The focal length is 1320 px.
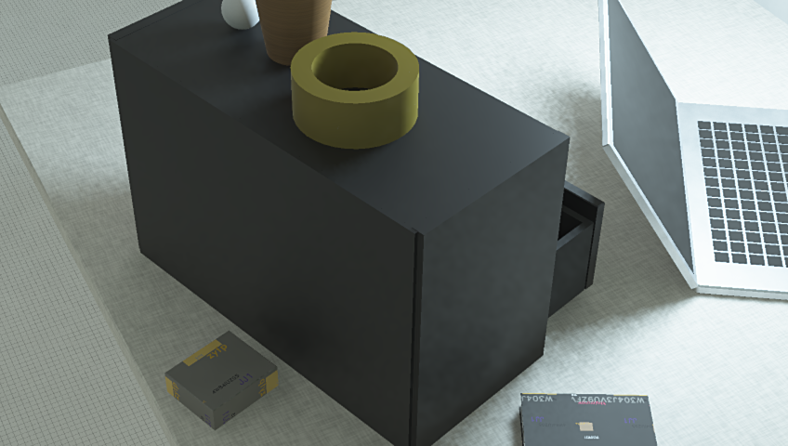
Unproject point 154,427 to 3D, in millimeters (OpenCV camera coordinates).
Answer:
(-374, 320, 2058)

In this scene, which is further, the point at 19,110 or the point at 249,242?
the point at 19,110

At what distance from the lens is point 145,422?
2066 mm

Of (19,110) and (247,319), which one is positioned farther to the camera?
(19,110)

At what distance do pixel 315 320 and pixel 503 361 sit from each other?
0.617 feet

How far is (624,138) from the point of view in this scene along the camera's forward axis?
1.354 meters

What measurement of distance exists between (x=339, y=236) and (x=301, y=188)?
0.178 ft

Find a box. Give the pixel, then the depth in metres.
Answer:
(221,379), 1.267 metres

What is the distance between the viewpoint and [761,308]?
1.394m

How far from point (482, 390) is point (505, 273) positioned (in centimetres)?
14.1

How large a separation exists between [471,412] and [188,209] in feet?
1.136

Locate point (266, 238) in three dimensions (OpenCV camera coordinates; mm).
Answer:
(-120, 14, 1233)

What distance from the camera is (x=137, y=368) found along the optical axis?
131.8 centimetres

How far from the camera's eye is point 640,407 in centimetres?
125.7

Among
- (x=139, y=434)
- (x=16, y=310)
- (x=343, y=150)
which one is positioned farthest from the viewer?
(x=16, y=310)

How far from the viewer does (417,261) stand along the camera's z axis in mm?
1078

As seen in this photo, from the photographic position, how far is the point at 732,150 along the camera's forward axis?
1587 millimetres

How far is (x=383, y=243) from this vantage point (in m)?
1.096
